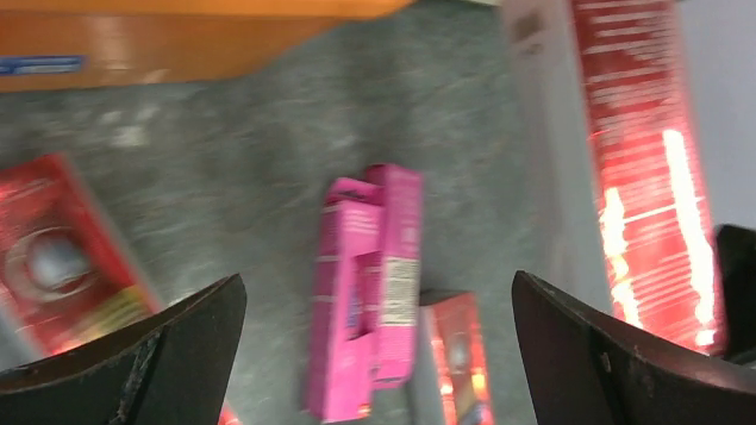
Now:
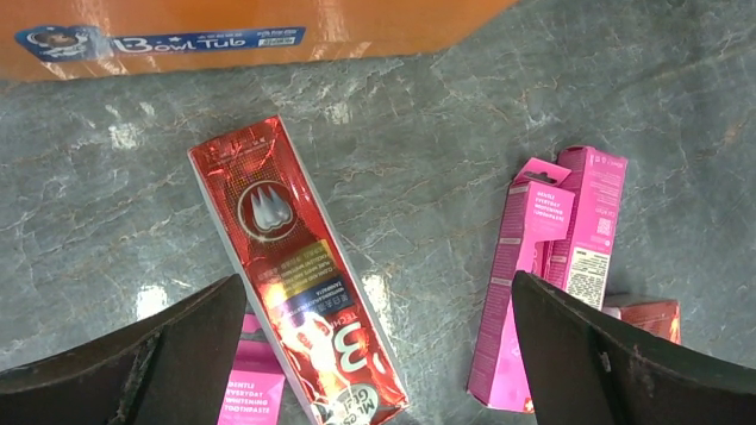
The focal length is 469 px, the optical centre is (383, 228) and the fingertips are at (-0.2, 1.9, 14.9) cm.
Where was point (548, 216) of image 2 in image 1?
[361, 230]
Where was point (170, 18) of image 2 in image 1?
out of view
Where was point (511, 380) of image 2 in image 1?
[345, 391]
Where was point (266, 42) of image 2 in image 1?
[33, 69]
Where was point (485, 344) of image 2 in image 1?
[317, 361]
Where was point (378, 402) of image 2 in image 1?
out of view
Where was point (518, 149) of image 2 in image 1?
[326, 169]
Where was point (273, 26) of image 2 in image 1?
[42, 54]
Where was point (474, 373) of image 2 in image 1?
[311, 391]
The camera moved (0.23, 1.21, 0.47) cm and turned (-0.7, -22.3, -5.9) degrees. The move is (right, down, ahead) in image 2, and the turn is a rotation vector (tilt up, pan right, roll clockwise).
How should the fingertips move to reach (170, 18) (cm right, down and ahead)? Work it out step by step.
Match in image 1: out of view, so can't triangulate
Depth ≈ 18.8 cm
Right of the camera = (x - centre x) × depth / focal length = (170 - 383) × 18.8 / 469 = -8.5 cm
Down from the camera = (y - centre y) × depth / focal length = (18 - 228) × 18.8 / 469 = -8.4 cm
From the fingertips = (right, down, depth) - fingertips = (-8.5, -8.4, 18.8) - (-0.2, 1.9, 14.9) = (-8.3, -10.3, 3.9) cm
If I closed now, would that point be between the fingertips? no
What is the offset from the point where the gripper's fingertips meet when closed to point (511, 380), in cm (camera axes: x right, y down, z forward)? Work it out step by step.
Match in image 1: (345, 391)
Lens distortion: small
With the camera's turn undone = (345, 391) rotated by (0.7, 22.3, 5.9) degrees = (514, 395)
Shift in y = 395 - 380 = 15 px
Pixels from centre = 395 - 228 = 167 px
Depth = (focal length × move down - pixels from centre × move ahead) / shift = (469 × 1.21 - 167 × 0.47) / 15 = (567.49 - 78.49) / 15 = 489 / 15 = 32.6 cm
Right of the camera = (x - centre x) × depth / focal length = (511 - 383) × 32.6 / 469 = 8.9 cm
Down from the camera = (y - centre y) × depth / focal length = (380 - 228) × 32.6 / 469 = 10.6 cm
From the fingertips = (right, down, depth) - fingertips = (8.9, 10.6, 32.6) - (-0.2, 1.9, 14.9) = (9.1, 8.7, 17.7) cm
If I closed now, would that point be between the fingertips? no
